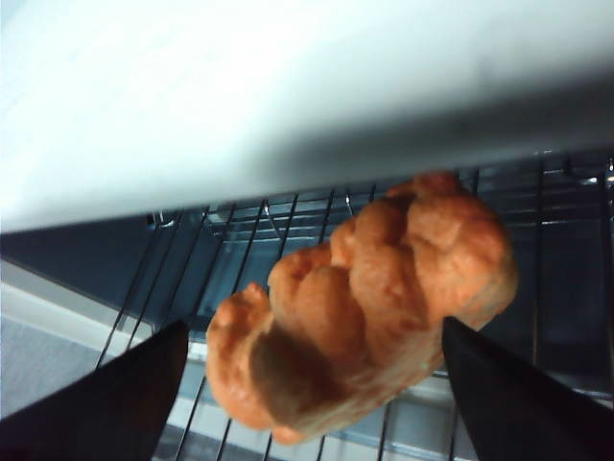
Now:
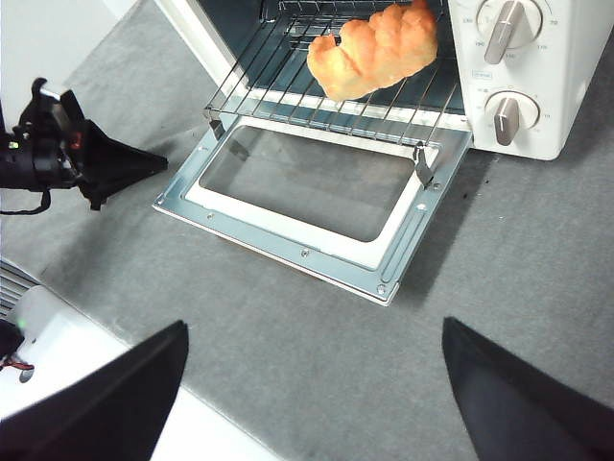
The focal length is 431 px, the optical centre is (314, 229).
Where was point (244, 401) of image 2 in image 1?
out of view
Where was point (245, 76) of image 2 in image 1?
[142, 323]
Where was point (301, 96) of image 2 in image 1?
hidden
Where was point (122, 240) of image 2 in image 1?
out of view
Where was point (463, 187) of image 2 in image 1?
out of view
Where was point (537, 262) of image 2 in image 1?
out of view
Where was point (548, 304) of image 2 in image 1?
out of view
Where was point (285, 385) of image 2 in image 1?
out of view
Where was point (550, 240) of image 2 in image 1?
out of view
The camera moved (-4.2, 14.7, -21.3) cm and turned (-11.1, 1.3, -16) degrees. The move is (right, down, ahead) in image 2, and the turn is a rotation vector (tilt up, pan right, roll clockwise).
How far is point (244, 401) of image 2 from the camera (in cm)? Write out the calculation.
Match in image 1: out of view, so can't triangulate
Estimated depth ≈ 36.0 cm
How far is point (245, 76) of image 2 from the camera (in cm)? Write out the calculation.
Match in image 1: (142, 323)
Lens distortion: small
Corrected for the turn = (142, 323) rotated by (11.1, -1.3, 16) degrees = (125, 188)
Disparity in x = 125 - 245 = -120 px
Pixels from centre = 125 - 314 = -189 px
Depth = (focal length · move right - pixels from centre · move ahead) / disparity = (431 · (-4.2) - (-189) · (-21.3)) / (-120) = (-1810.2 - 4025.7) / (-120) = -5835.9 / (-120) = 48.6 cm
